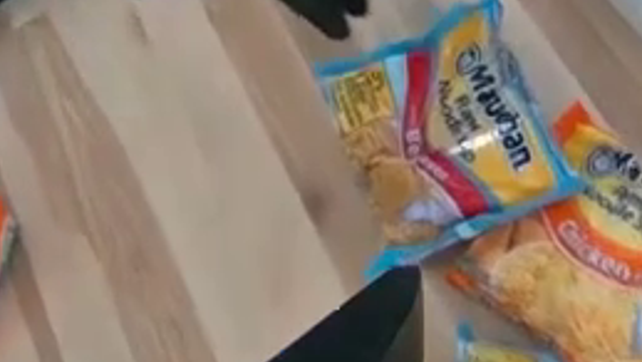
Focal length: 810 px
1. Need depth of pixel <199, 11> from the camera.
571 mm or so.
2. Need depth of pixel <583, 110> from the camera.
422 mm or so.
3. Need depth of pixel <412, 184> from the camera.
427 mm or so.
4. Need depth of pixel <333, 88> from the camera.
477 mm or so.
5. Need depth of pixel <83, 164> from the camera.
569 mm or so.
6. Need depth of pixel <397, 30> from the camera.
503 mm or so.
